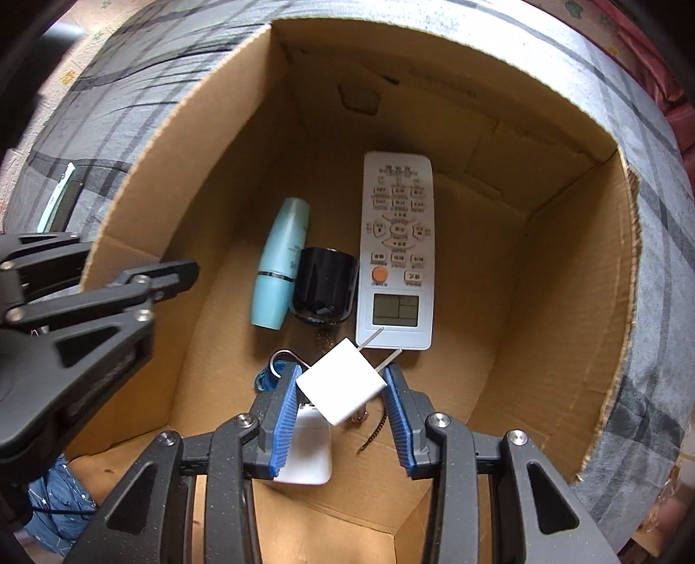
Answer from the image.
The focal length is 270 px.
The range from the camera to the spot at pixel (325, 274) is 145 mm.
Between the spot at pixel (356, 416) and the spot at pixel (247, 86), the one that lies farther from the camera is the spot at pixel (356, 416).
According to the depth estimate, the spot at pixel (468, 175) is 170 mm from the camera.
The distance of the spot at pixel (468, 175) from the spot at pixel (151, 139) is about 202 mm.
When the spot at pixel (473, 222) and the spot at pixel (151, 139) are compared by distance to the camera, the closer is the spot at pixel (151, 139).
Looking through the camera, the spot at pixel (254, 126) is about 138 mm away.
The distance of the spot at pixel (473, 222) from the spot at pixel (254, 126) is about 165 mm.
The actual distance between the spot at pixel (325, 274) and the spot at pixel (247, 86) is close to 123 mm.
